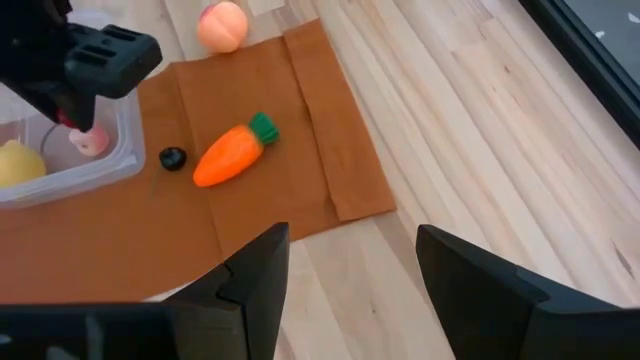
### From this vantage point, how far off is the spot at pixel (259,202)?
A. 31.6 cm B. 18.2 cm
A

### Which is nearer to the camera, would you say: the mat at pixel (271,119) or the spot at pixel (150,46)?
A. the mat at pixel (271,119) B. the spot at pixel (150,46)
B

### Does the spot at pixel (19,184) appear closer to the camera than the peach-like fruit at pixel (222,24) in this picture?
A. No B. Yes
B

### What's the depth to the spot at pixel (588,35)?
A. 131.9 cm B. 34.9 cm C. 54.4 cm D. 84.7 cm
B

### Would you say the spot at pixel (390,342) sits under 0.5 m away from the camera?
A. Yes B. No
A

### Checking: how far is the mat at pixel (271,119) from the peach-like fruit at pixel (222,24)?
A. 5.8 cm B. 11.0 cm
B

